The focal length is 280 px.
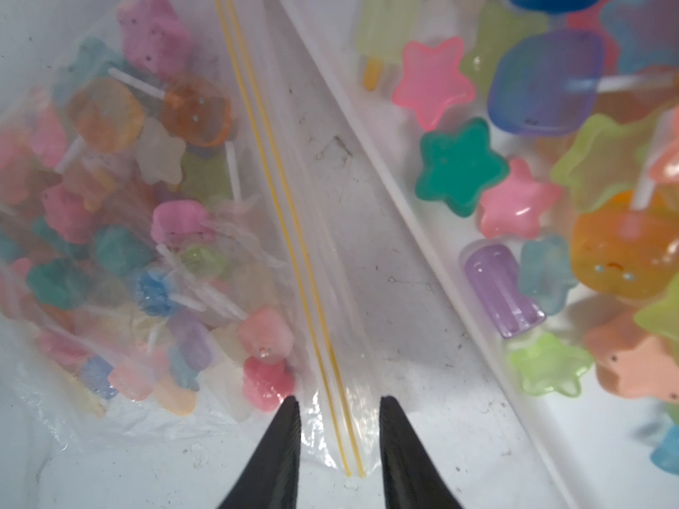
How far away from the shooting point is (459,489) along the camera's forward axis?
0.12 metres

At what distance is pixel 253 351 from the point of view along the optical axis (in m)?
0.12

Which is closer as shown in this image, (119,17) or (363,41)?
(363,41)

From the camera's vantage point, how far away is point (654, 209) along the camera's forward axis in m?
0.06

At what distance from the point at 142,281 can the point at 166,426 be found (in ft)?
0.29

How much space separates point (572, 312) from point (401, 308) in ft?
0.17

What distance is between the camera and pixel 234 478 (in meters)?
0.16

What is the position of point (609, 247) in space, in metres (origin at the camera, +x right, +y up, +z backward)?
(0.065, 0.002, -0.068)

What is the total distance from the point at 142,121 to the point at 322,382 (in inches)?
4.63

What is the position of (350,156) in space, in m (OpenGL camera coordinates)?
(0.004, 0.031, -0.096)

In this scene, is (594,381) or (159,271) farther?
(159,271)

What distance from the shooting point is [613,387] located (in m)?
0.08

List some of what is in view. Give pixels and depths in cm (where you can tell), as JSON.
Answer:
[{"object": "bag", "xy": [234, 207]}, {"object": "tray", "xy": [445, 246], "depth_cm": 9.2}, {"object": "yellow zip", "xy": [290, 246]}]

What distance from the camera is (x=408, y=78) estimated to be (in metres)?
0.08

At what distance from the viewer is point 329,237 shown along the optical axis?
106mm

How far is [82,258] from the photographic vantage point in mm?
126

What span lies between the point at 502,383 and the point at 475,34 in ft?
0.34
